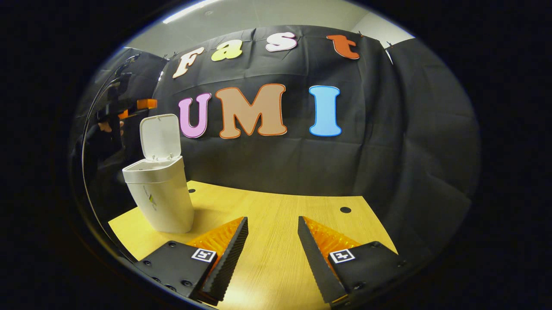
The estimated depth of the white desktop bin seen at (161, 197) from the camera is 29.7 centimeters.
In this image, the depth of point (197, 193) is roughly 69.4 centimeters.
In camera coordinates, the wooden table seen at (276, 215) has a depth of 53.3 centimeters.
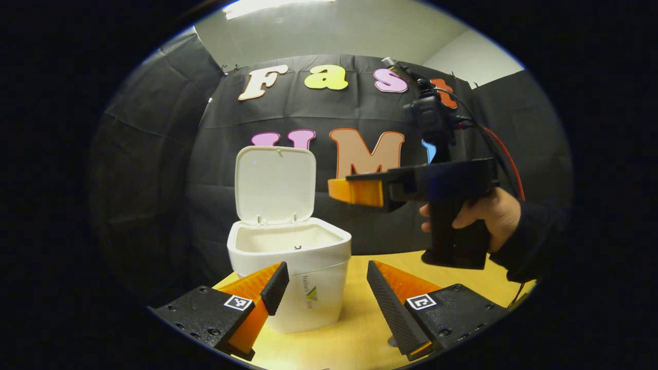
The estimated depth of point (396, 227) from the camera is 67.2 centimeters.
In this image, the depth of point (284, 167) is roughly 35.3 centimeters.
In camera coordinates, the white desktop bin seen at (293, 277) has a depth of 19.2 centimeters.
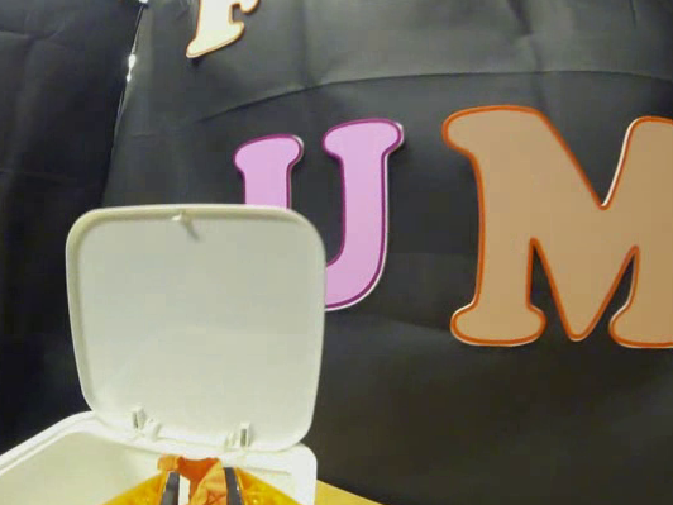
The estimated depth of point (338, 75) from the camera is 58.1 centimeters.
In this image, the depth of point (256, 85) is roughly 67.8 centimeters.
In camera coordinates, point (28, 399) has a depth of 61.4 centimeters.
